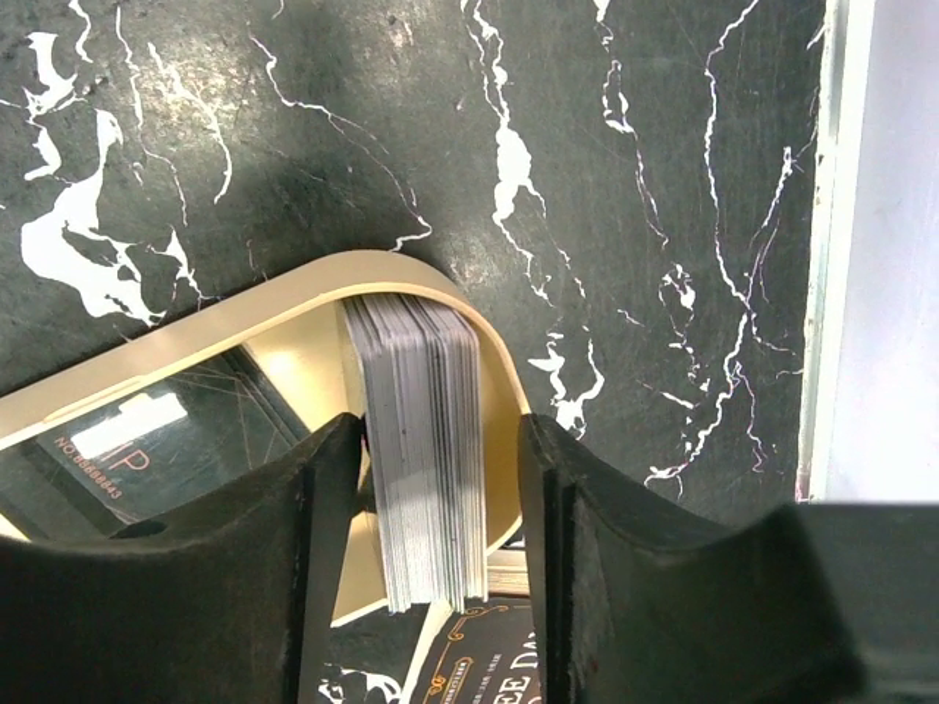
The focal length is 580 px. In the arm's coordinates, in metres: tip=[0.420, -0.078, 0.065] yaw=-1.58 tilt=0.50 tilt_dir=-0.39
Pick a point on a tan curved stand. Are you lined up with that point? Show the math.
Tan curved stand: pixel (282, 319)
Spot straight below the gripper: (439, 422)
Gap right in the image ≈ -0.037 m
Gap up in the image ≈ 0.025 m
Image right, in the arm's axes = (cos(yaw), sin(yaw)) = (cos(-1.58), sin(-1.58)) = (-0.009, -1.000)
Image up, in the arm's axes = (-sin(yaw), cos(yaw)) = (1.000, -0.009)
Move = gap right · image right + gap up · image up = -0.037 · (-0.009, -1.000) + 0.025 · (1.000, -0.009) = (0.025, 0.037) m
Goal = tip + move = (0.420, -0.078) + (0.025, 0.037) = (0.445, -0.041) m
Distance to move = √(0.025² + 0.037²) = 0.045 m
Lined up (within 0.02 m)? 0.045 ≥ 0.02, so no
